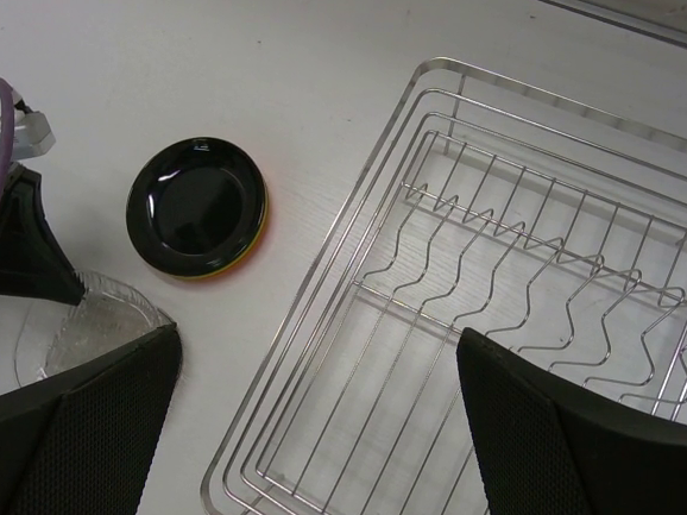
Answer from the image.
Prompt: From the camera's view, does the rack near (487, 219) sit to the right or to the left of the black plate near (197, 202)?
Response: Right

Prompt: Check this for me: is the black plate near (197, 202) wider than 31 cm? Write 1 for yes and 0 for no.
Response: 0

